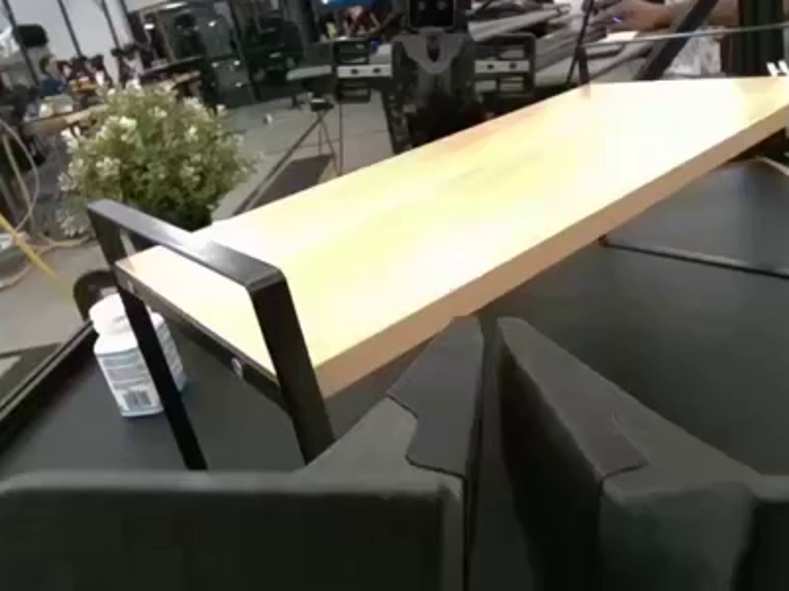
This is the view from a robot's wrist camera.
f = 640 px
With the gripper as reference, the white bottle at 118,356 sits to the left.
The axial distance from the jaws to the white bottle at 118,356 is 29.8 centimetres.
